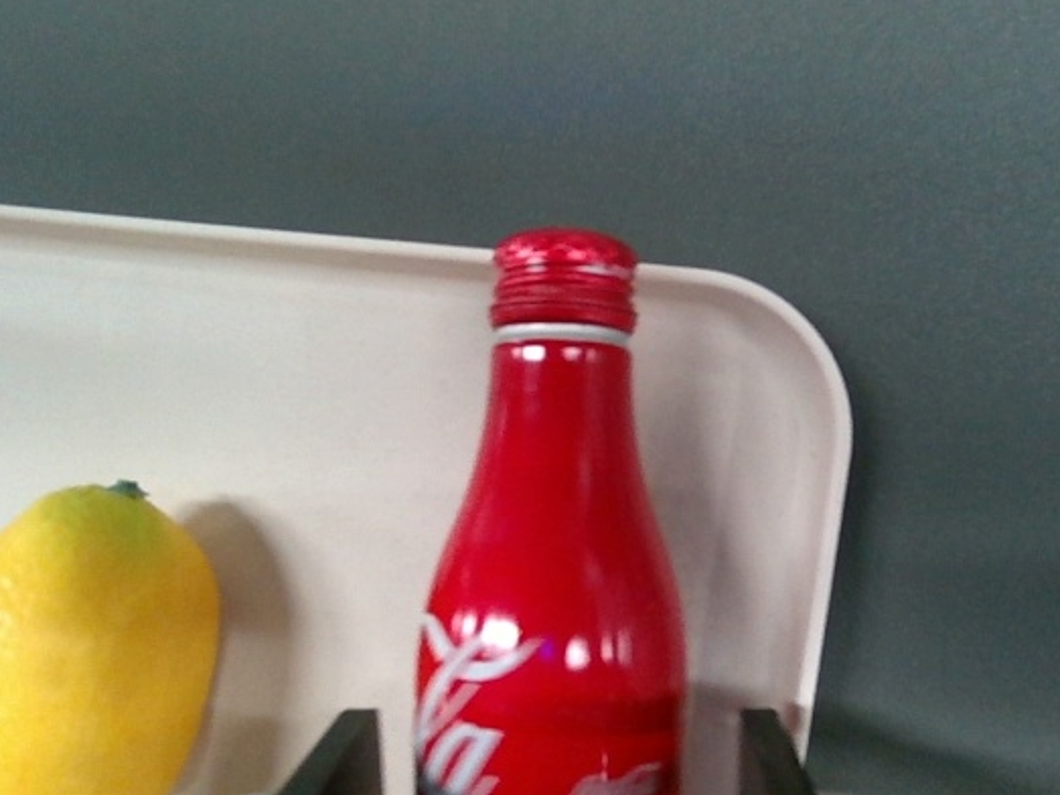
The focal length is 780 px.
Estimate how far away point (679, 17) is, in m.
0.19
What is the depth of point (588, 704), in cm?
13.0
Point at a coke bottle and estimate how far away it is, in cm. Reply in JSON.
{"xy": [552, 654], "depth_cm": 13.0}
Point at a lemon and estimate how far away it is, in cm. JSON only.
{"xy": [73, 662], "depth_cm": 14.0}
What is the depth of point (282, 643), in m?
0.20
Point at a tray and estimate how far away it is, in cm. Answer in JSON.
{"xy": [793, 449], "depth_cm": 18.0}
